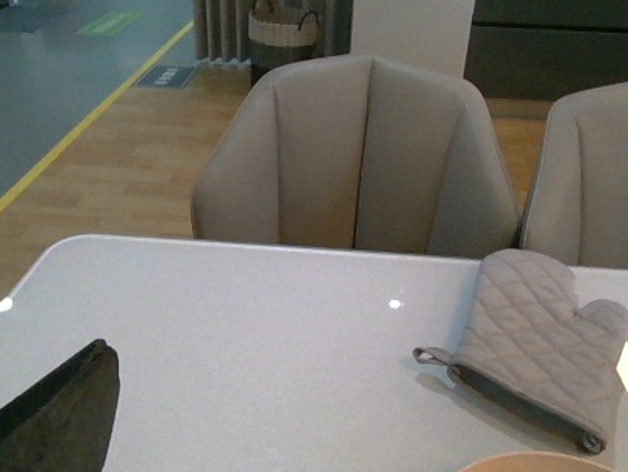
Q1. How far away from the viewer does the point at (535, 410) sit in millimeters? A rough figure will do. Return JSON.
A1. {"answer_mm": 535}

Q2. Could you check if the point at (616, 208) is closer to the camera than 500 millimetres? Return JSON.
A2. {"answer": false}

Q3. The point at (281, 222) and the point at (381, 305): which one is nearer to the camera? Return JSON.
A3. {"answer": "point at (381, 305)"}

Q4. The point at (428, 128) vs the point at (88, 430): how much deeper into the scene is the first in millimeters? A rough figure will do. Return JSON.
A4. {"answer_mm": 785}

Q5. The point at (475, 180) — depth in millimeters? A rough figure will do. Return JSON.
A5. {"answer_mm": 855}

